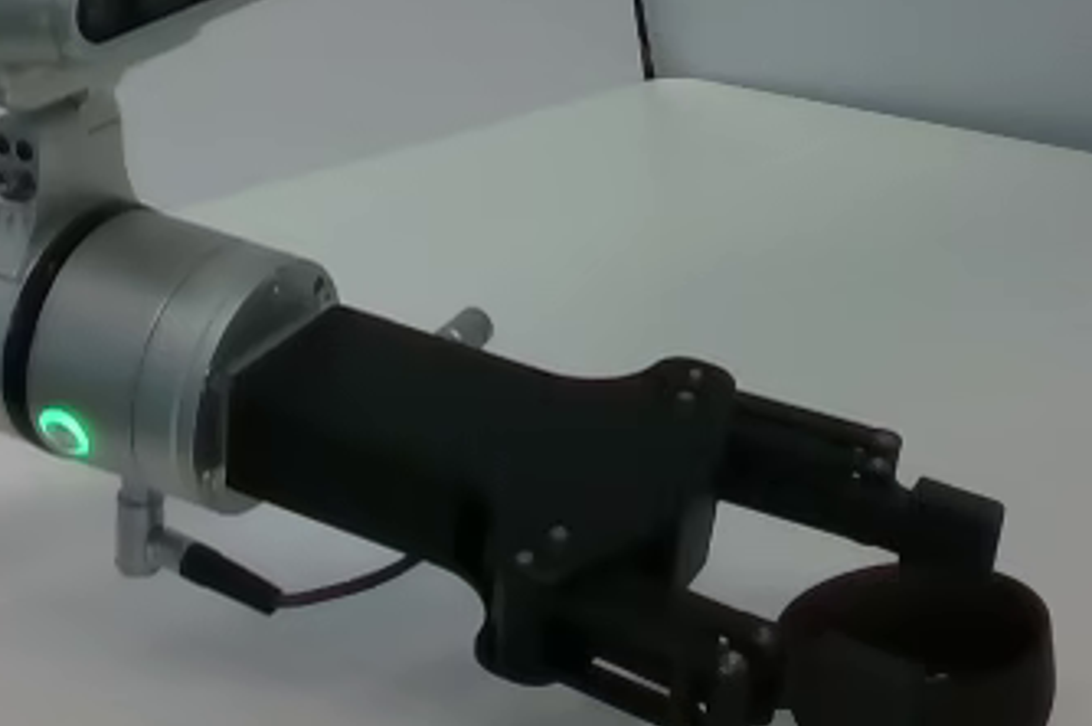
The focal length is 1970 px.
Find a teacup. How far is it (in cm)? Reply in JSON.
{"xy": [917, 685], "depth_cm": 35.0}
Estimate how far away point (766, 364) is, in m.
0.612
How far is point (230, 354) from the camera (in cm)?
39.6
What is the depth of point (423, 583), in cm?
49.7
